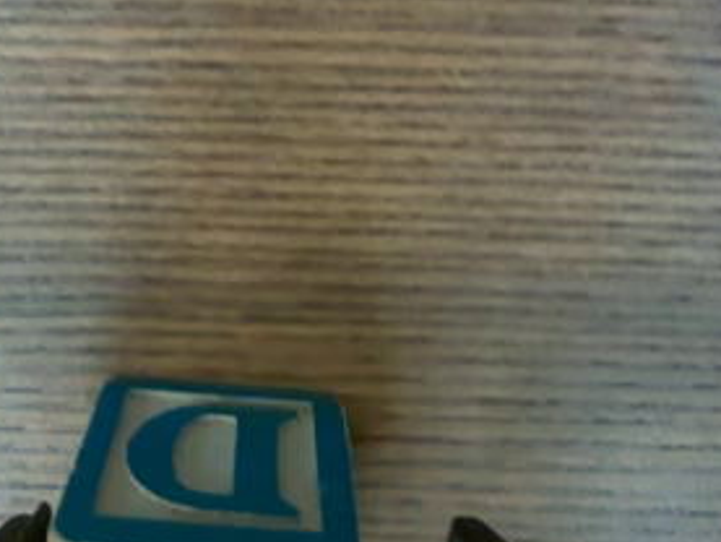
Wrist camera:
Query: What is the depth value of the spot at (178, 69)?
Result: 8.8 cm.
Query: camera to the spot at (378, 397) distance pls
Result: Estimated at 10.6 cm.
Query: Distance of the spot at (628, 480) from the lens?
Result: I'd estimate 11.4 cm.
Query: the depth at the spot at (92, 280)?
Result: 9.6 cm, roughly.
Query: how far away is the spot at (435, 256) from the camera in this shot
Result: Roughly 9.9 cm.
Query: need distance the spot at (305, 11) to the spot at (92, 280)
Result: That's roughly 3.9 cm.
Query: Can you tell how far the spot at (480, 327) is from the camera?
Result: It's 10.3 cm away.
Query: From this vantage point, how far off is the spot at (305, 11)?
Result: It's about 8.7 cm away.
